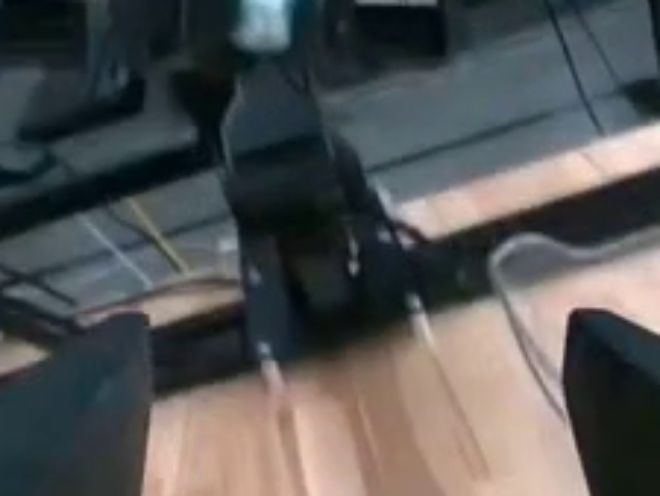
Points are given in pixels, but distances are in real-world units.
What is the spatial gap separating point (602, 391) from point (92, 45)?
292mm

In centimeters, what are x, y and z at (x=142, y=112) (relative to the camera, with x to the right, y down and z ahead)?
(-21.6, -15.5, 106.6)

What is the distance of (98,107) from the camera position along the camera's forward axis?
3.526ft

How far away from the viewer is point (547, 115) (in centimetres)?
306.2

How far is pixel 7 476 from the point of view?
2.64 inches

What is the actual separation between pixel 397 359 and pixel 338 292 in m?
0.065

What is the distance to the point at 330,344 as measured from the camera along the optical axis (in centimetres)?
66.1

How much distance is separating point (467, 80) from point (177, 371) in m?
3.053

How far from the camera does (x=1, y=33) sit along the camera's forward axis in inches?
13.16

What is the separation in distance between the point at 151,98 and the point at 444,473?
0.700 m

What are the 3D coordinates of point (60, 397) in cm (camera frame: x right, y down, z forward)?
(-2.3, 1.3, 8.1)

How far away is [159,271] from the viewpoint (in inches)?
32.39

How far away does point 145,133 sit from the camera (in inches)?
39.85

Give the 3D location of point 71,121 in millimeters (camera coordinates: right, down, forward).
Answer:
(-298, -146, 1071)

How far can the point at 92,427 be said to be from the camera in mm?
81

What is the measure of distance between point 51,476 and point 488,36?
3.779 metres

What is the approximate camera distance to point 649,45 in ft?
10.784
